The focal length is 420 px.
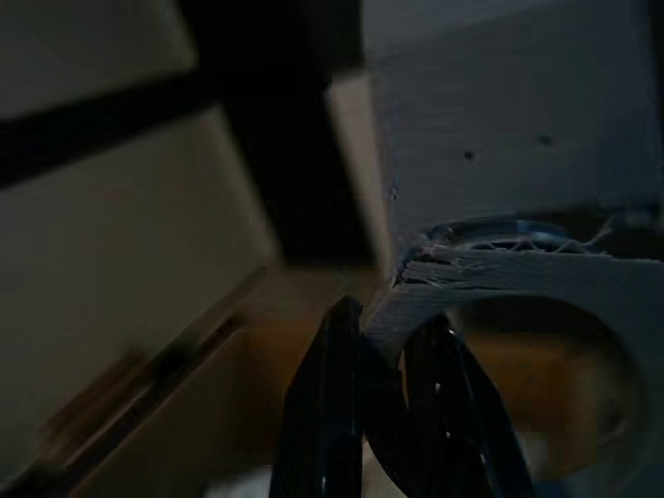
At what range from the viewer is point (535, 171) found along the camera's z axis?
0.239 feet

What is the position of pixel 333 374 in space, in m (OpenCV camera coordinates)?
(-0.001, 0.022, 0.073)

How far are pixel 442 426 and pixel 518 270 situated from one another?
0.095 ft

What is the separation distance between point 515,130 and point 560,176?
0.01 metres

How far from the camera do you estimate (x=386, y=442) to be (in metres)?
0.08

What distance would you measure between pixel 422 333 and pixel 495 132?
0.124 ft

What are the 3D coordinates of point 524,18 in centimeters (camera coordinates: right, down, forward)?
(3.0, -3.7, 6.8)

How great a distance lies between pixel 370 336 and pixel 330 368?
0.01 metres

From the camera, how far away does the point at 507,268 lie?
0.07 metres

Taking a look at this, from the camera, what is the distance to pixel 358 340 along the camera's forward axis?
3.14 inches

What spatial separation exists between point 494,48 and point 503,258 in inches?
1.38

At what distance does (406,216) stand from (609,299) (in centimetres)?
3.7

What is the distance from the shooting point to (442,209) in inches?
3.01

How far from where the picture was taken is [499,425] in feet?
0.22

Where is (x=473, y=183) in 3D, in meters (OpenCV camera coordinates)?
(0.024, -0.011, 0.075)

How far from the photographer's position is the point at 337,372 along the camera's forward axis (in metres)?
0.07

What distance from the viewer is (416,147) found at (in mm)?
76

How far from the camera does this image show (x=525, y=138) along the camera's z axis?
0.238 feet
